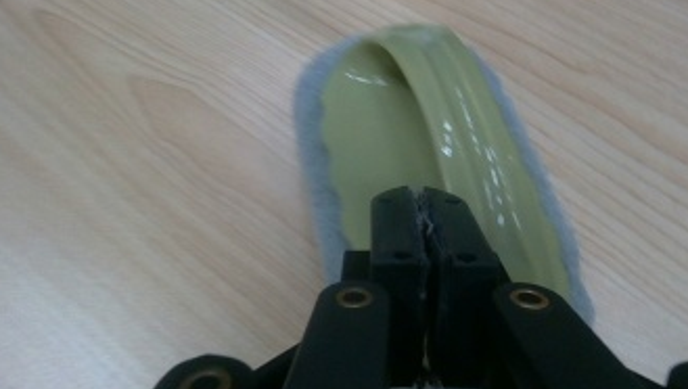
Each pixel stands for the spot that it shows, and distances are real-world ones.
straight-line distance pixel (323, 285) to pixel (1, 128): 13.5 cm
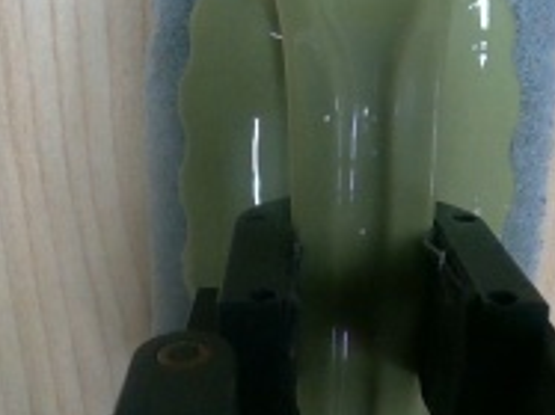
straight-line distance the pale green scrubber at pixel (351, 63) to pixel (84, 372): 11.3 cm
